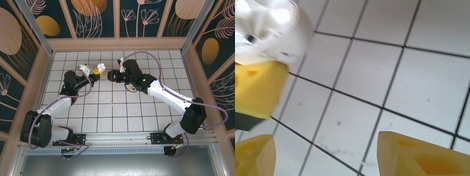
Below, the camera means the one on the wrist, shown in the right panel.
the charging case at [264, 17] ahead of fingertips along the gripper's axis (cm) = 4.7
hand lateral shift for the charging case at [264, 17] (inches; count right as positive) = -1.2
